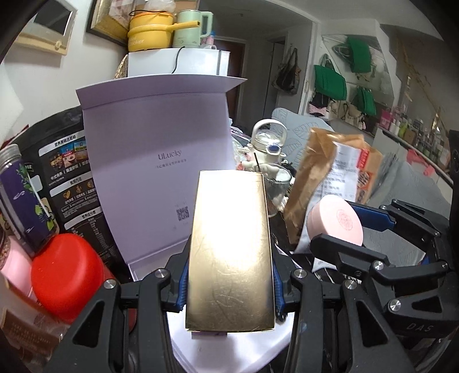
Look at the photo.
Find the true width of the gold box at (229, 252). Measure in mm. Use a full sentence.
The width across the gold box at (229, 252) works out to 44 millimeters.
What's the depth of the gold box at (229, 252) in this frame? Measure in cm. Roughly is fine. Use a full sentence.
The depth of the gold box at (229, 252) is 9 centimeters.
